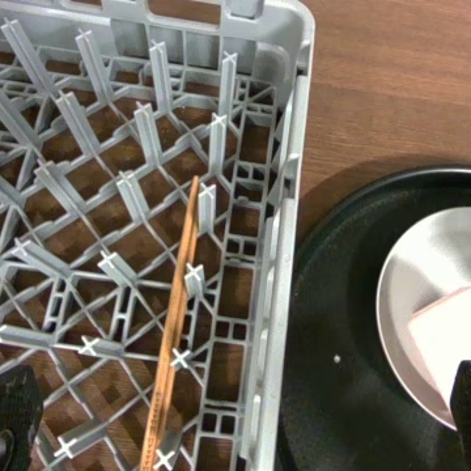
L/R of the chopstick w.r.t. gripper	left
the chopstick depth (millimeters)	313
